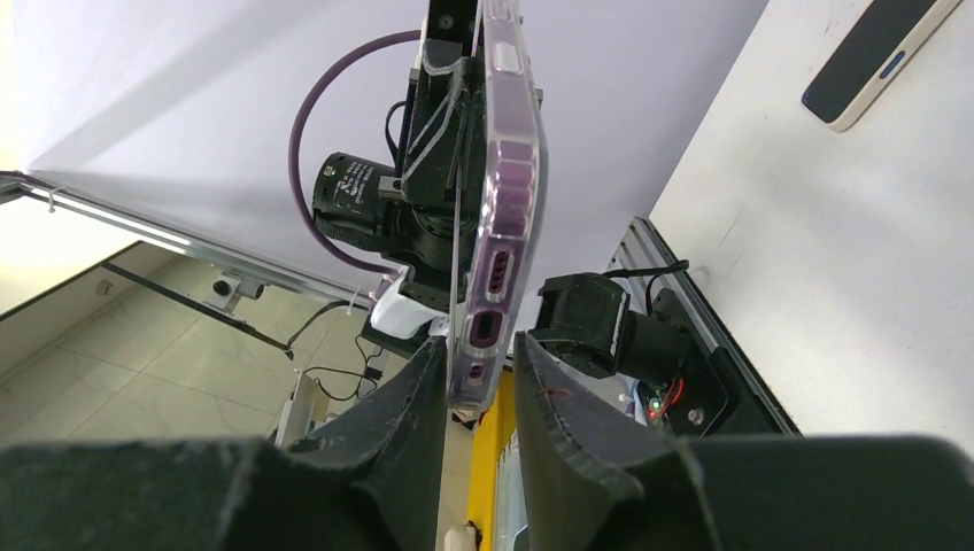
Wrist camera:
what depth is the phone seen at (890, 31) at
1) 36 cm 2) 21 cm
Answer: 1
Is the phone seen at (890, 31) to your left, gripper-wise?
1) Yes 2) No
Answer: 2
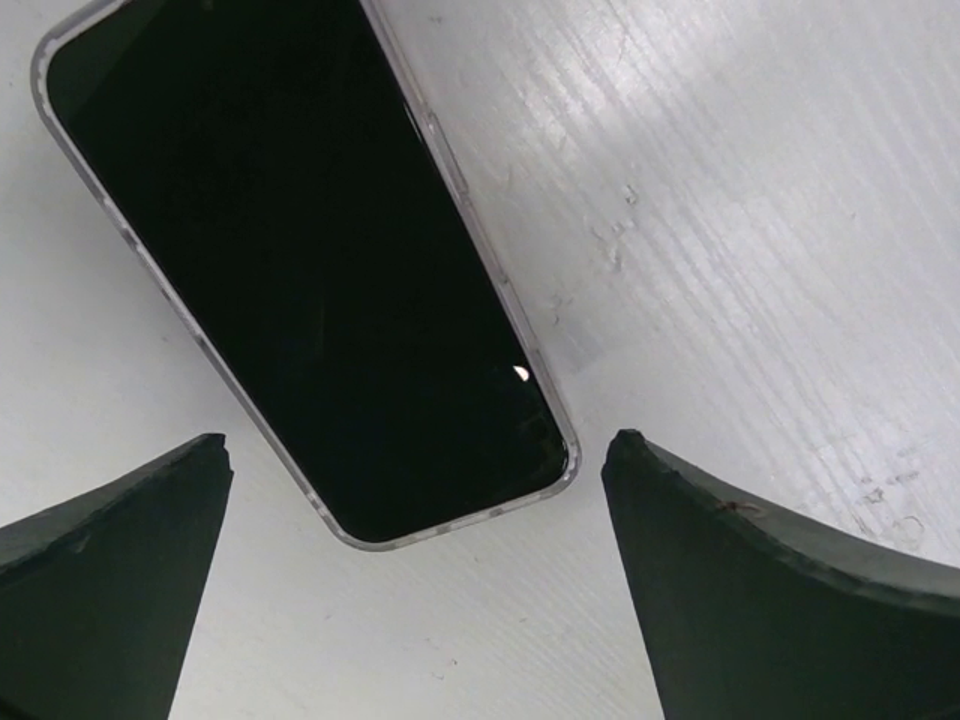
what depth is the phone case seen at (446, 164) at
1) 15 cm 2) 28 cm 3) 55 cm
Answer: 1
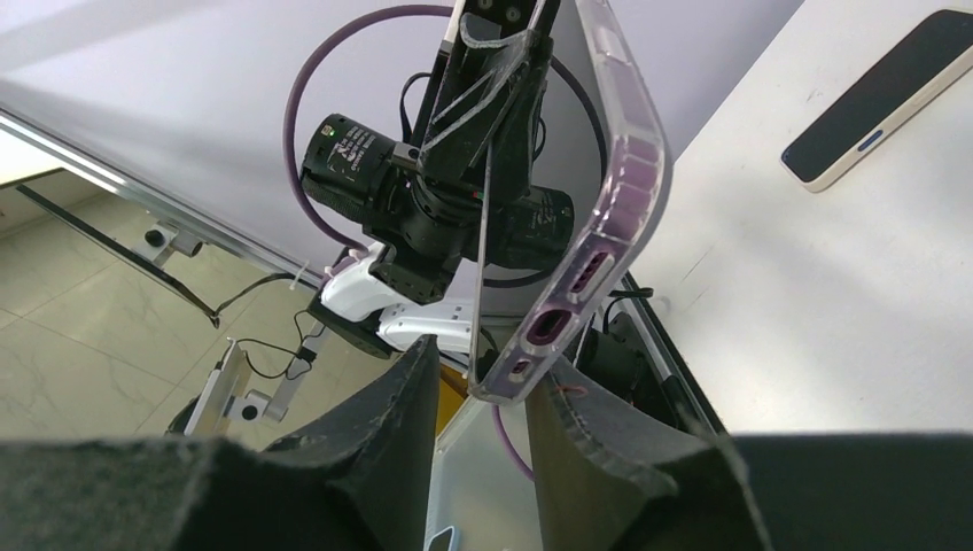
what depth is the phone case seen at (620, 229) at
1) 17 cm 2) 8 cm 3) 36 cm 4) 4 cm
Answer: 2
